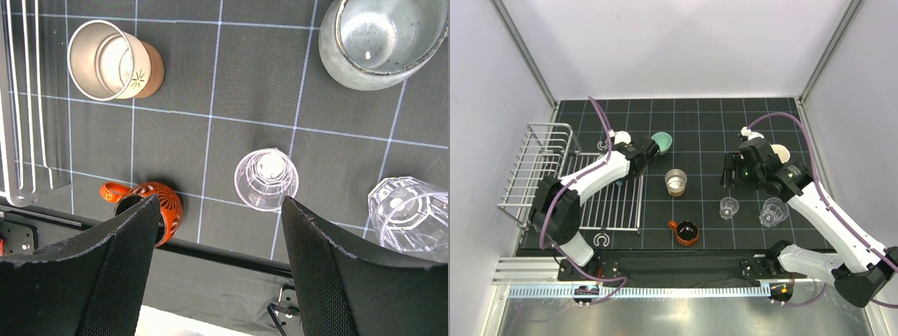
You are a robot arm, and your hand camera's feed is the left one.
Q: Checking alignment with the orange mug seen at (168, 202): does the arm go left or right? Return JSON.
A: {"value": "left"}
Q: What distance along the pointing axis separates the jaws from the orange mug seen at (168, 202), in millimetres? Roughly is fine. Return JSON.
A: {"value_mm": 103}
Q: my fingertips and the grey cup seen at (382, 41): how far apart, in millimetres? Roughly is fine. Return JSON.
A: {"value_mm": 257}
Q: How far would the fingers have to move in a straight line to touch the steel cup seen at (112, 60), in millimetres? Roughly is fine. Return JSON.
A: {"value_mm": 275}
